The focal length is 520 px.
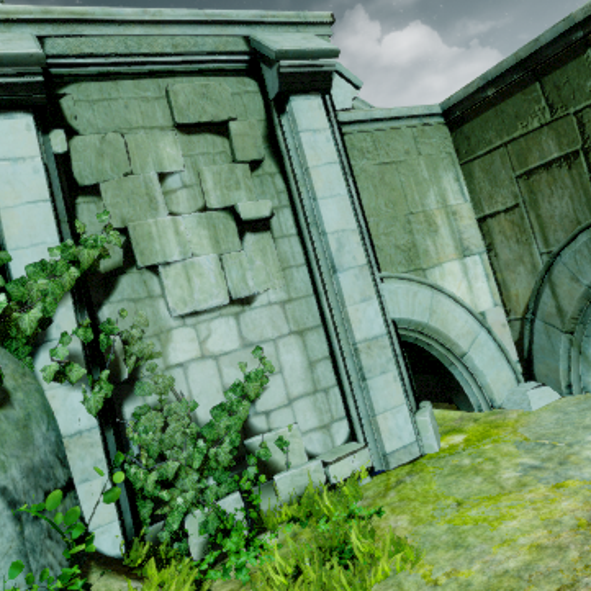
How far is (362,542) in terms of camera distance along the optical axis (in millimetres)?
4856

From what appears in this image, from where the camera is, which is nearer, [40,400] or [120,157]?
[40,400]

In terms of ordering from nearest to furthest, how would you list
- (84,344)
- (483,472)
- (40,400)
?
(40,400) → (84,344) → (483,472)

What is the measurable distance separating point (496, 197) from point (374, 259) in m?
2.34

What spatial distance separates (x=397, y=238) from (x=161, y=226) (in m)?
3.57

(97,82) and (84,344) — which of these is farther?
(97,82)

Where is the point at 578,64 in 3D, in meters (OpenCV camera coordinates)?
(3.58, -2.94, 6.35)

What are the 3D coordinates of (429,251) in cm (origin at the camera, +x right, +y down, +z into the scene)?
(206, -72, 803)

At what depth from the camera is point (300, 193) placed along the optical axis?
21.9 ft

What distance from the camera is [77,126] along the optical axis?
5.81 m

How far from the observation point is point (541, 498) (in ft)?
16.4

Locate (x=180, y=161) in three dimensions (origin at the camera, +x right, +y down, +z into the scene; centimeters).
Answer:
(-140, -166, 625)

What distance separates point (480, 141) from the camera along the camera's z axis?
8.01 meters

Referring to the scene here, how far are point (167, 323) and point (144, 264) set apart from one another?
0.72 meters

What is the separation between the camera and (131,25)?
5.94 meters

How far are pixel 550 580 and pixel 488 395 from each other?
4.36 m

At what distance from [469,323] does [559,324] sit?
1215 mm

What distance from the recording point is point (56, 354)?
198 inches

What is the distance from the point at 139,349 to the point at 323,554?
108 inches

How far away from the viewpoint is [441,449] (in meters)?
6.95

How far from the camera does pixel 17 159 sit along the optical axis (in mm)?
5168

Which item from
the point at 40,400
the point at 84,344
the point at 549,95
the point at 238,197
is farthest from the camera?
the point at 549,95
